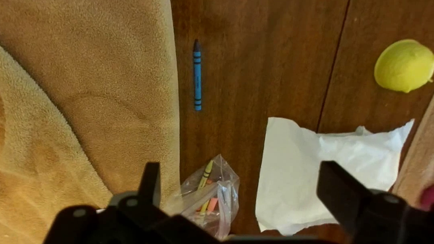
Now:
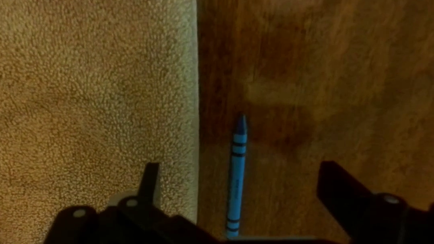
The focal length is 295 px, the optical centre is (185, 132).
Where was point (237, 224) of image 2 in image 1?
[200, 101]
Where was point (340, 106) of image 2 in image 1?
[247, 33]
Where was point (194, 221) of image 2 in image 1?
[179, 102]
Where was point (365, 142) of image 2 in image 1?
[262, 52]
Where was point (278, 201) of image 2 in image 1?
[221, 87]
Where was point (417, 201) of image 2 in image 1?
[292, 81]
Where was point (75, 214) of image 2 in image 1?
on the gripper
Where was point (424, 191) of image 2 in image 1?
[295, 76]
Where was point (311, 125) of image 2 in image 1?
[233, 44]
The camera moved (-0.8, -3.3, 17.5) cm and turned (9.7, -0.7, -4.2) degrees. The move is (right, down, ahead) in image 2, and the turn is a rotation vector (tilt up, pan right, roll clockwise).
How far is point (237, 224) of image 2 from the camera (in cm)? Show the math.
Match in image 1: (200, 101)
Lens distortion: small
With the camera's turn undone = (200, 101) rotated by (-9.7, 0.7, 4.2) degrees = (204, 152)
Disparity in y = 152 - 224 = -72 px
Pixels from centre = 152 - 132 = 20 px
Depth = (focal length * move down - pixels from centre * move ahead) / disparity = (295 * (-3.3) - 20 * 17.5) / (-72) = (-973.5 - 350) / (-72) = -1323.5 / (-72) = 18.4 cm
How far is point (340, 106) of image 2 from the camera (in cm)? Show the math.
Match in image 1: (247, 33)
Lens distortion: small
With the camera's turn undone = (247, 33) rotated by (-9.7, 0.7, 4.2) degrees = (253, 91)
Disparity in x = 253 - 340 = -87 px
Pixels from centre = 253 - 185 = 68 px
Depth = (focal length * move right - pixels from centre * move ahead) / disparity = (295 * (-0.8) - 68 * 17.5) / (-87) = (-236 - 1190) / (-87) = -1426 / (-87) = 16.4 cm
